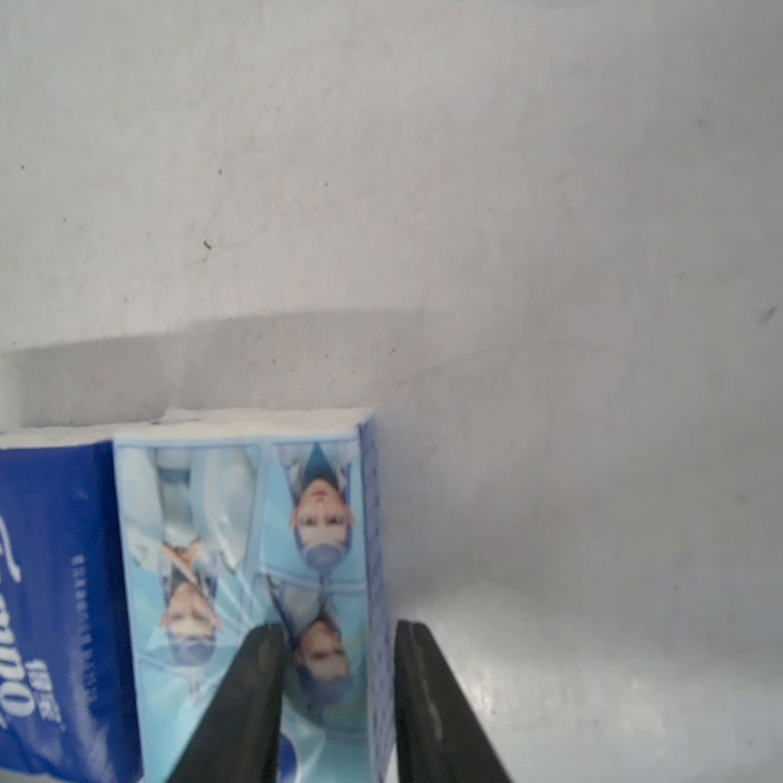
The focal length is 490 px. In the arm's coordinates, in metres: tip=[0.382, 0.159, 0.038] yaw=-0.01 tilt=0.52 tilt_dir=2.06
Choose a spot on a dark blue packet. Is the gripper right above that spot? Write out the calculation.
Dark blue packet: pixel (23, 501)
Where the gripper would land: (340, 651)
Gap right in the image: about -0.068 m
Gap up in the image: about 0.024 m
Image right, in the arm's axes = (cos(yaw), sin(yaw)) = (cos(-0.01), sin(-0.01)) = (1.000, -0.010)
Image up, in the arm's axes = (-sin(yaw), cos(yaw)) = (0.010, 1.000)
Move = gap right * image right + gap up * image up = -0.068 * (1.000, -0.010) + 0.024 * (0.010, 1.000) = (-0.068, 0.025) m
New position = tip + move = (0.382, 0.159) + (-0.068, 0.025) = (0.314, 0.184) m
Distance to move = sqrt((-0.068)^2 + 0.025^2) = 0.072 m
Lined up (within 0.02 m)? 0.072 >= 0.02, so no
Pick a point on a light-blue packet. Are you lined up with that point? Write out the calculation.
Light-blue packet: pixel (248, 491)
Where the gripper would land: (340, 651)
Gap right in the image: about -0.015 m
Gap up in the image: about 0.030 m
Image right, in the arm's axes = (cos(yaw), sin(yaw)) = (cos(-0.01), sin(-0.01)) = (1.000, -0.010)
Image up, in the arm's axes = (-sin(yaw), cos(yaw)) = (0.010, 1.000)
Move = gap right * image right + gap up * image up = -0.015 * (1.000, -0.010) + 0.030 * (0.010, 1.000) = (-0.015, 0.030) m
New position = tip + move = (0.382, 0.159) + (-0.015, 0.030) = (0.367, 0.189) m
Distance to move = sqrt((-0.015)^2 + 0.030^2) = 0.034 m
Lined up (within 0.02 m)? 0.034 >= 0.02, so no
